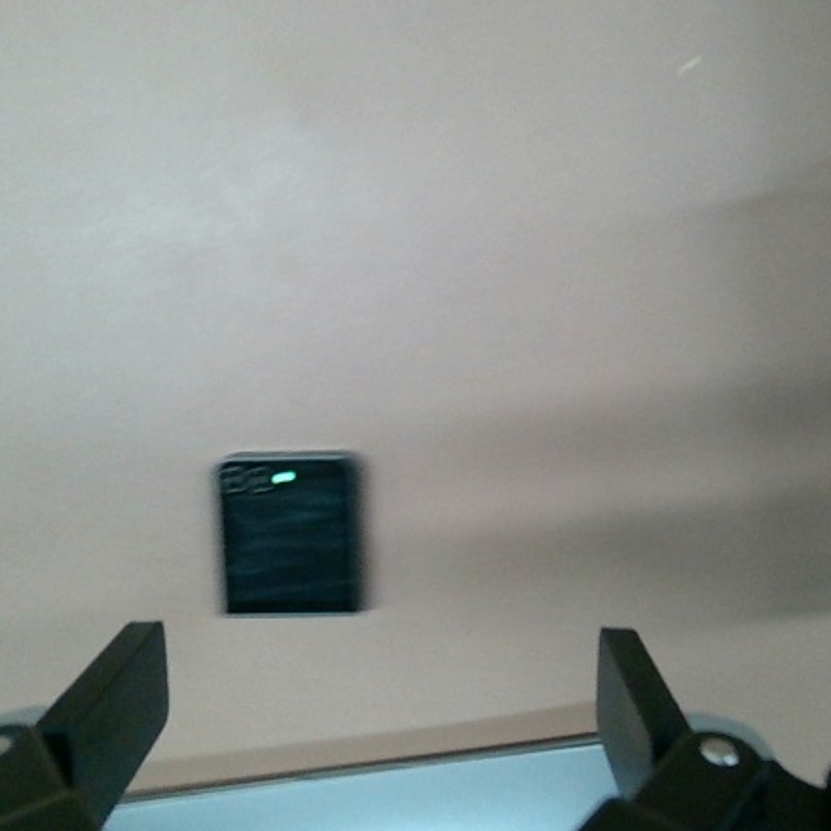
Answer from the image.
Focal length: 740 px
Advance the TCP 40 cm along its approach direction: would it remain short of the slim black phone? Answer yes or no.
No
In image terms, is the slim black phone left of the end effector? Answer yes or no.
Yes
